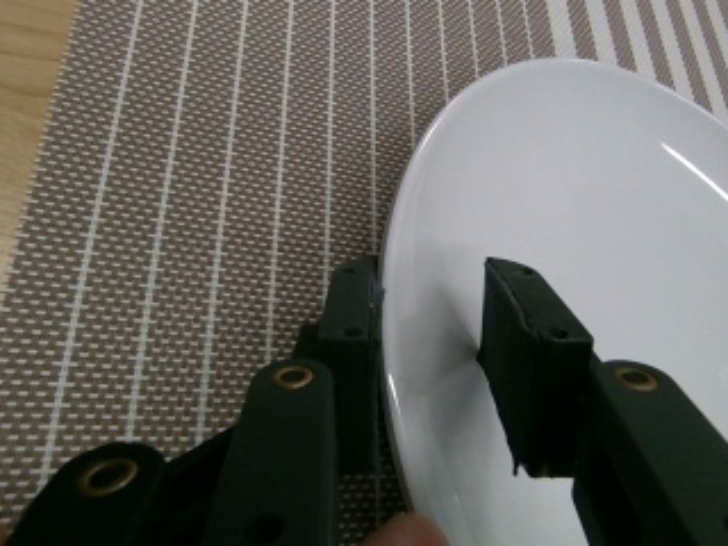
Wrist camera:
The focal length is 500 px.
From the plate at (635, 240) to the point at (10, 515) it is 17.5 centimeters.
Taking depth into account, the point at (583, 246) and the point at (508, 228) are 3.3 centimeters apart.
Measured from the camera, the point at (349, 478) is 9.3 centimeters away.
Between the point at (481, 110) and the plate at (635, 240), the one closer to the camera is the point at (481, 110).
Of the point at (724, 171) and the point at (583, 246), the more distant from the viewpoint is the point at (724, 171).
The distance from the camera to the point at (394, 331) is 8.7 centimeters.
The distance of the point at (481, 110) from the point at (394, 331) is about 6.7 centimeters.
